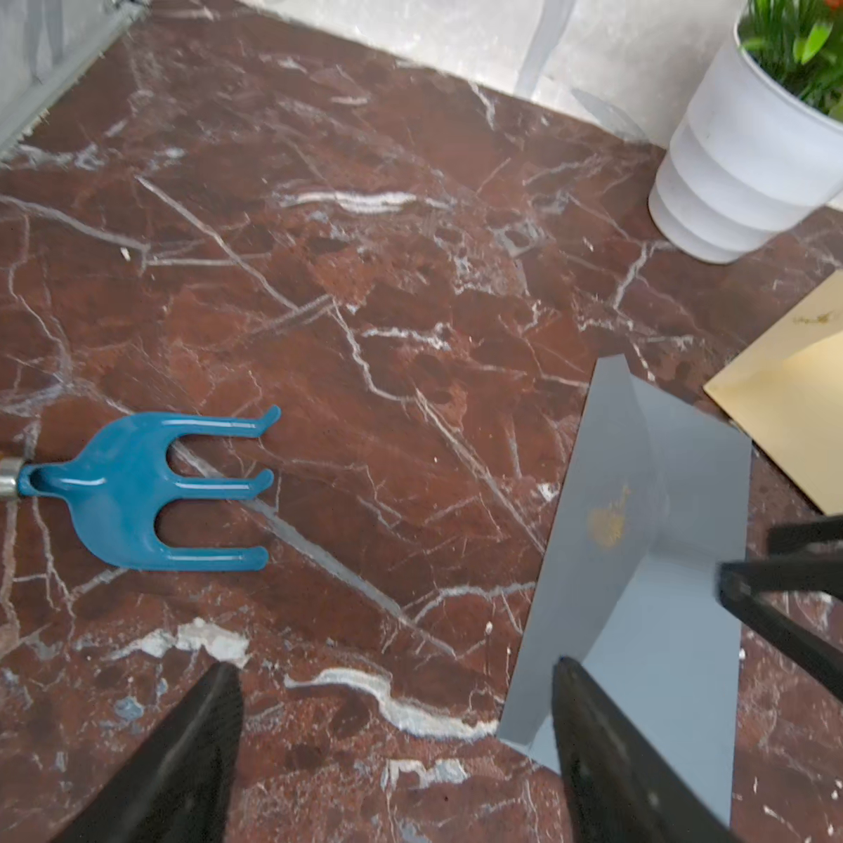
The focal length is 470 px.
- Determine the left-right offset of the paper at column 833, row 381 from the fingertips. (Unit: centimetres) Answer in JSON. Use signs: + is left.
- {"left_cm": -32.4}
- How far ahead of the fingertips is the paper at column 833, row 381, measured along the gripper's pointing direction (centimetres)? Answer in JSON.
- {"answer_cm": 26.2}
- What direction, left or right, puts the gripper in line with the grey envelope? Answer in JSON.
- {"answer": "right"}
- how far away is the grey envelope from the camera in this shot
(Unit: centimetres) Answer in JSON.
- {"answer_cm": 27.2}
